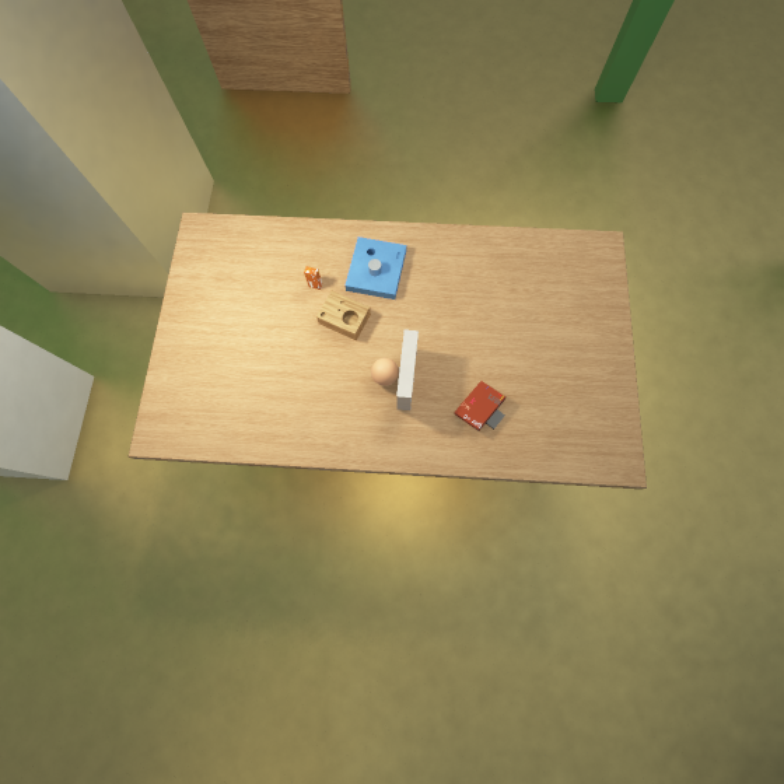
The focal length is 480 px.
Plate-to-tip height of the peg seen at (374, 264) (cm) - 3 cm
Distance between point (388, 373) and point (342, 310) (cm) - 21 cm
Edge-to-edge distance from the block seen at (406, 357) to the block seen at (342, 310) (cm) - 12 cm
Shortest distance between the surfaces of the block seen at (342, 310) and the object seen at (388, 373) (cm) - 9 cm
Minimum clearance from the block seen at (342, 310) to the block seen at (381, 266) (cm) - 3 cm
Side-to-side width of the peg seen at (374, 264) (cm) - 3 cm
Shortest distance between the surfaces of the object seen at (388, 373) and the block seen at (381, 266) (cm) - 18 cm
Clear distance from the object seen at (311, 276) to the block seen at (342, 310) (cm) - 4 cm
